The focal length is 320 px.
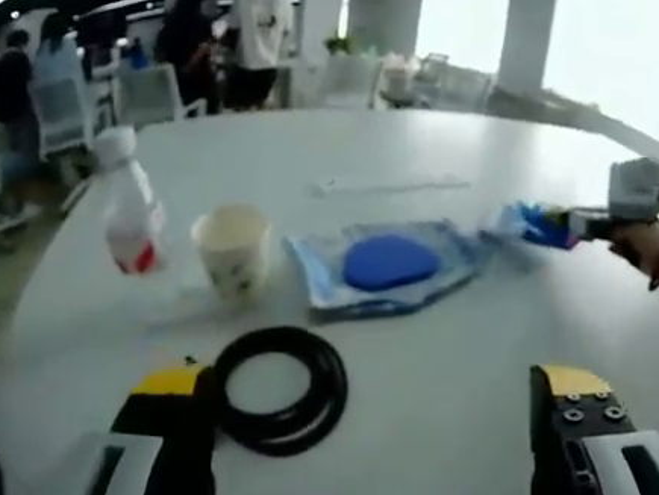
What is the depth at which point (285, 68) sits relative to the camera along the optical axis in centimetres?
256.2

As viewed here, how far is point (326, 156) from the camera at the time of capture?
0.622 m

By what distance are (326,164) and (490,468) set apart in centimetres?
53.8

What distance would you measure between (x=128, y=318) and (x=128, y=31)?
5921 mm

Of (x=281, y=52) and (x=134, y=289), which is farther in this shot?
(x=281, y=52)

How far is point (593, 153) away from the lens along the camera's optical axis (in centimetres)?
91.5

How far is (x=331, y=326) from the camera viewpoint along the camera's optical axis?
0.282 m

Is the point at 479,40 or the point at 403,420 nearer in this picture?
the point at 403,420

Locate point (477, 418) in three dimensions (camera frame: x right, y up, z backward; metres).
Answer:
(0.108, -0.133, -0.201)

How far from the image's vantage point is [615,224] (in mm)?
253

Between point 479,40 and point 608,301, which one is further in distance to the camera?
point 479,40

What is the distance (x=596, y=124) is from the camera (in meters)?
1.631

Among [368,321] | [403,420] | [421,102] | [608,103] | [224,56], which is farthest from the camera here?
[421,102]

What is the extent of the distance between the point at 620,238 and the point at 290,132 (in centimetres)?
71.4

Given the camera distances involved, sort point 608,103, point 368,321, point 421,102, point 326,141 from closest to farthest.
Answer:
point 368,321 < point 326,141 < point 608,103 < point 421,102

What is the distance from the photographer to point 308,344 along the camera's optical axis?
25.8cm

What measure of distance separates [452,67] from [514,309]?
2.735 metres

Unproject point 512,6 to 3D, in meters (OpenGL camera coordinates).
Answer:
(1.658, 2.293, -2.030)

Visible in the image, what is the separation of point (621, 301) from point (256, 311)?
44.5cm

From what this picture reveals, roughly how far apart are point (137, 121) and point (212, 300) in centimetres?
233.1

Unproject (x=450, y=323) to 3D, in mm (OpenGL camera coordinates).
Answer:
(113, -73, -282)

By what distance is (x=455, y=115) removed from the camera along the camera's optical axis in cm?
106.9

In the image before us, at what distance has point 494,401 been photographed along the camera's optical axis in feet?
0.691
